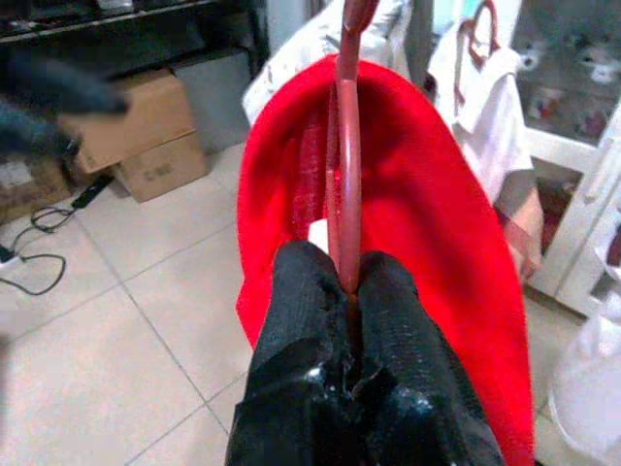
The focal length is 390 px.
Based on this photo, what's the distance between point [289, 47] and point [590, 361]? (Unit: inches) 25.1 inches
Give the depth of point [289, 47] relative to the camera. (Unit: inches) 23.2 inches
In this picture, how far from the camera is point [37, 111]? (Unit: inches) 7.0 inches
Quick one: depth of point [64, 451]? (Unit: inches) 35.6 inches
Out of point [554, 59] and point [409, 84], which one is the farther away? point [554, 59]
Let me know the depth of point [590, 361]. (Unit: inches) 22.0 inches
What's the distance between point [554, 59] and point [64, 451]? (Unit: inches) 56.4 inches
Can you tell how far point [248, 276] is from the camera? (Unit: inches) 6.8 inches
